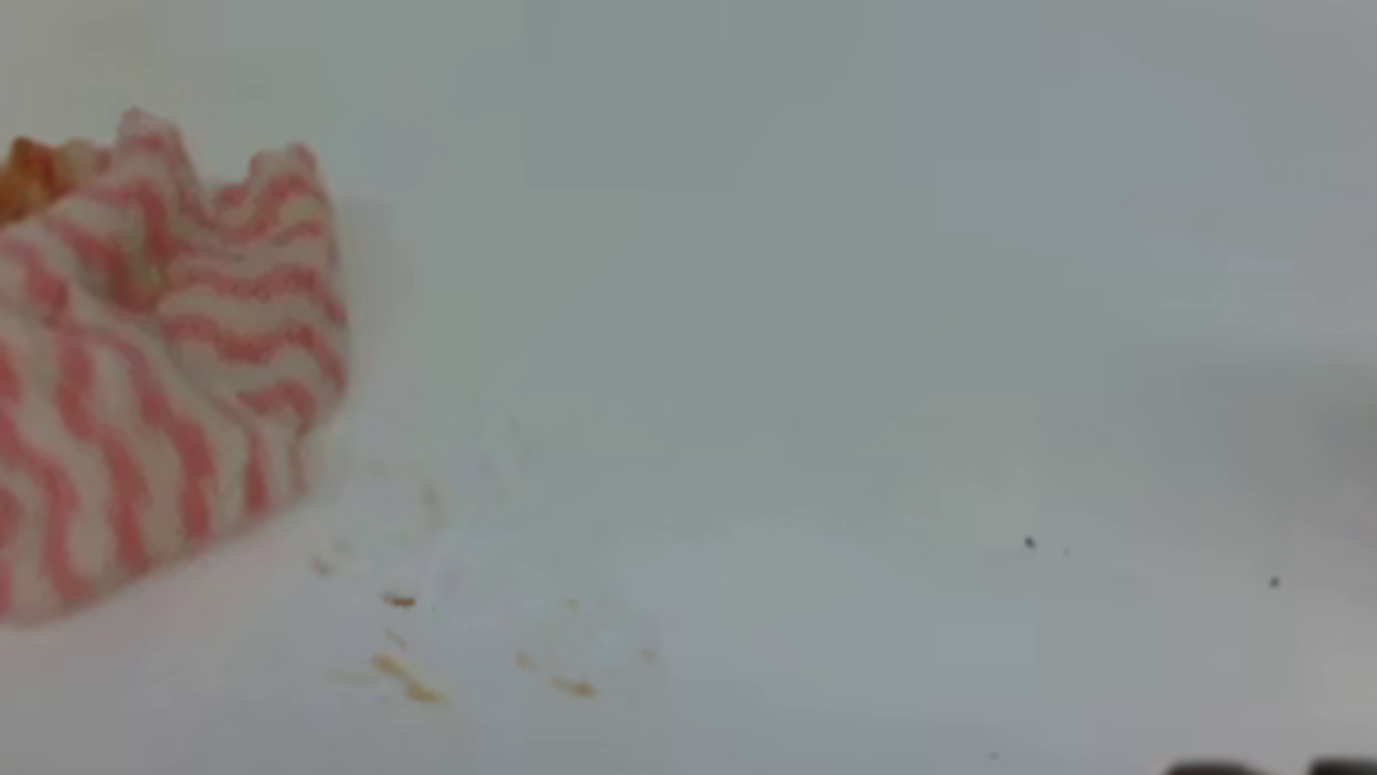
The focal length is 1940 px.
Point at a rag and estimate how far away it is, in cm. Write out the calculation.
Position in the image: (104, 357)
Edges: (39, 206), (200, 548)
Apparent size = √((200 - 39)² + (548 - 206)²) = 378 px
Actual size ≈ 7.0 cm
Depth = focal length · actual size / apparent size = 1940 · 7.0 / 378 = 35.9 cm
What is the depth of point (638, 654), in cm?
34.2
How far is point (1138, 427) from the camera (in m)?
0.41
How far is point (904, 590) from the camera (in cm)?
36.5
